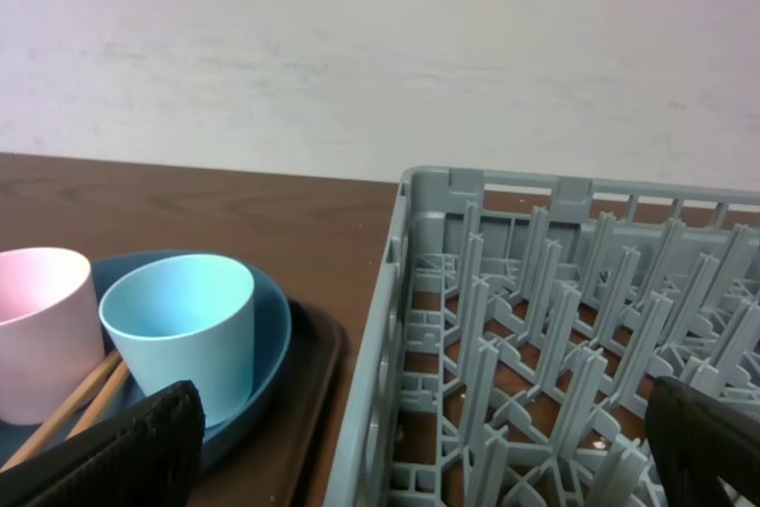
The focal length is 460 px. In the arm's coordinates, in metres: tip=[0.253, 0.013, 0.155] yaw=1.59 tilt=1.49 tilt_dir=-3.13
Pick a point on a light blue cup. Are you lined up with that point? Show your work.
Light blue cup: at (175, 309)
Where the gripper would land, going straight down: below the image
Error right in the image ≈ -0.144 m
Error up in the image ≈ 0.159 m
Image right, in the arm's axes = (cos(yaw), sin(yaw)) = (cos(1.59), sin(1.59)) = (-0.019, 1.000)
Image up, in the arm's axes = (-sin(yaw), cos(yaw)) = (-1.000, -0.019)
Move = error right × image right + error up × image up = -0.144 × (-0.019, 1.000) + 0.159 × (-1.000, -0.019) = (-0.156, -0.147) m
Target = tip + move = (0.253, 0.013) + (-0.156, -0.147) = (0.097, -0.134) m
Distance to move = √((-0.156)² + (-0.147)²) = 0.214 m
Lined up (within 0.02 m)? 0.214 ≥ 0.02, so no
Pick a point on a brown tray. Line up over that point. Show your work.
Brown tray: at (254, 479)
Where the gripper would land, going straight down: below the image
Error right in the image ≈ -0.082 m
Error up in the image ≈ 0.088 m
Image right, in the arm's axes = (cos(yaw), sin(yaw)) = (cos(1.59), sin(1.59)) = (-0.019, 1.000)
Image up, in the arm's axes = (-sin(yaw), cos(yaw)) = (-1.000, -0.019)
Move = error right × image right + error up × image up = -0.082 × (-0.019, 1.000) + 0.088 × (-1.000, -0.019) = (-0.086, -0.084) m
Target = tip + move = (0.253, 0.013) + (-0.086, -0.084) = (0.167, -0.071) m
Distance to move = √((-0.086)² + (-0.084)²) = 0.120 m
Lined up before the move (within 0.02 m)? 0.120 ≥ 0.02, so no
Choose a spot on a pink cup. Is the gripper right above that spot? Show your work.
Pink cup: at (34, 331)
Where the gripper would land, going straight down: below the image
Error right in the image ≈ -0.189 m
Error up in the image ≈ 0.112 m
Image right, in the arm's axes = (cos(yaw), sin(yaw)) = (cos(1.59), sin(1.59)) = (-0.019, 1.000)
Image up, in the arm's axes = (-sin(yaw), cos(yaw)) = (-1.000, -0.019)
Move = error right × image right + error up × image up = -0.189 × (-0.019, 1.000) + 0.112 × (-1.000, -0.019) = (-0.108, -0.191) m
Target = tip + move = (0.253, 0.013) + (-0.108, -0.191) = (0.145, -0.178) m
Distance to move = √((-0.108)² + (-0.191)²) = 0.219 m
Lined up (within 0.02 m)? 0.219 ≥ 0.02, so no
